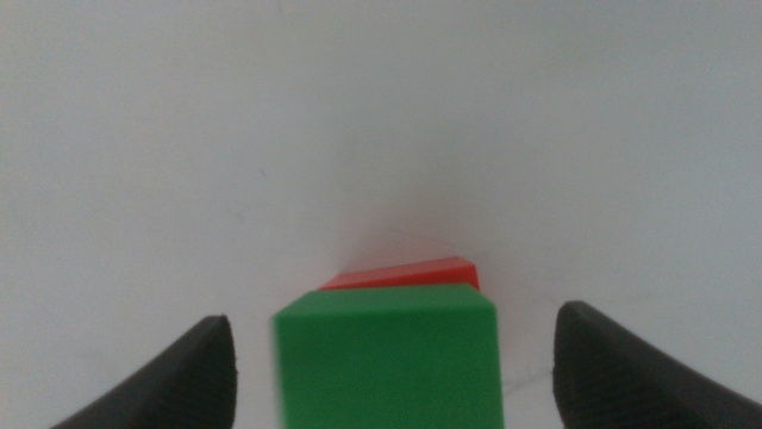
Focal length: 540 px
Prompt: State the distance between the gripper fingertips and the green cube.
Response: 0.6 cm.

